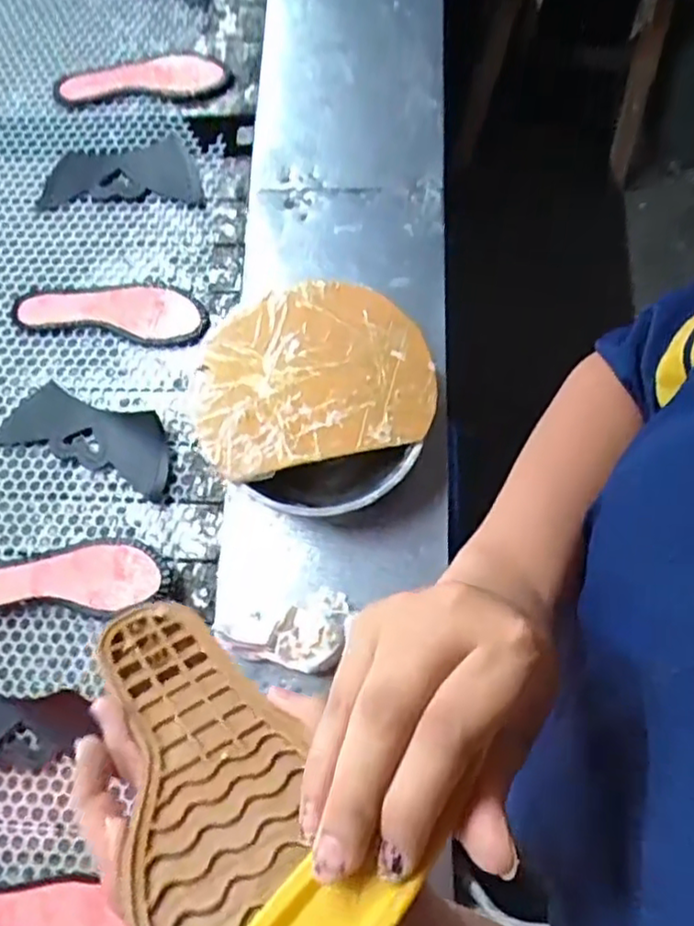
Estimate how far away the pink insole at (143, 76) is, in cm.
96.1
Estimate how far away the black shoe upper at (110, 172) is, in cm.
89.5
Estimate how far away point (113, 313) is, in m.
0.812
